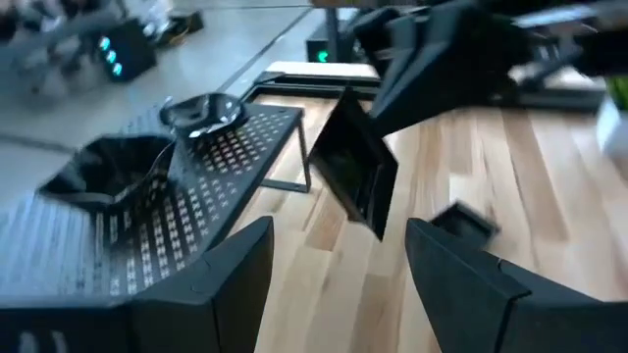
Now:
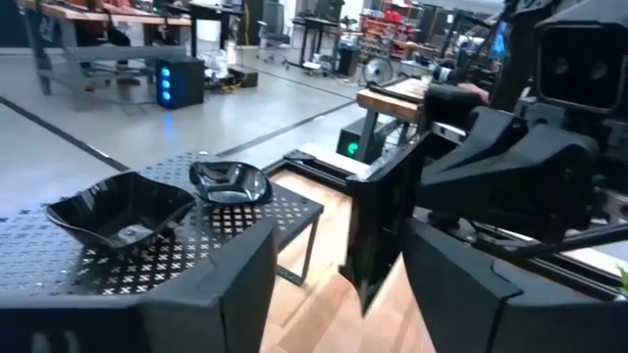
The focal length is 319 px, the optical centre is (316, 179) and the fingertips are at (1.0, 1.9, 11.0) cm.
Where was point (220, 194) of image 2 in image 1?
[198, 130]
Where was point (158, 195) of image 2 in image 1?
[135, 149]
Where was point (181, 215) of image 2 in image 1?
[164, 159]
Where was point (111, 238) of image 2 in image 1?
[110, 199]
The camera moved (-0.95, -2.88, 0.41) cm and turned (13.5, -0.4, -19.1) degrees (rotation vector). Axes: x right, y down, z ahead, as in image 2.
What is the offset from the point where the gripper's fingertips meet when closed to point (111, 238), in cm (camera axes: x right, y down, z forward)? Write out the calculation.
Same point in image 1: (110, 199)
Lens distortion: small
Corrected for the turn = (110, 199) rotated by (-13.5, 0.4, 19.1) degrees = (102, 205)
Shift in y = 205 - 238 = -33 px
Pixels from centre = 205 - 179 = 26 px
Depth = (focal length * move down - pixels from centre * move ahead) / shift = (319 * (-2.88) - 26 * 0.41) / (-33) = (-918.72 - 10.66) / (-33) = -929.38 / (-33) = 28.2 cm
Right of the camera ≈ -18.4 cm
Down from the camera ≈ 5.3 cm
Offset = (right, down, depth) - fingertips = (-18.4, 5.3, 28.2) - (1.0, 1.9, 11.0) = (-19.4, 3.4, 17.2) cm
Is that point where the fingertips would close? no
